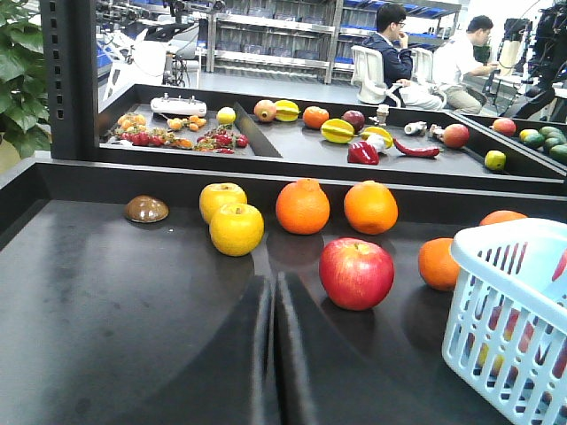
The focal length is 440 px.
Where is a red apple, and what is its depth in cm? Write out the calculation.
Position in the image: (355, 267)
Edge pixels: (319, 269), (393, 280)
Span in the image = √((393 − 319)² + (280 − 269)²) = 75 px
Actual span ≈ 9.5 cm
Depth = focal length × actual span / span in the image = 440 × 9.5 / 75 = 55.7 cm
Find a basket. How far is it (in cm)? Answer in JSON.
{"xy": [505, 344], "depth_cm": 42.4}
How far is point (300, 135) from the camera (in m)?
1.40
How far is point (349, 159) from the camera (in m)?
1.15
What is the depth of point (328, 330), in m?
0.09
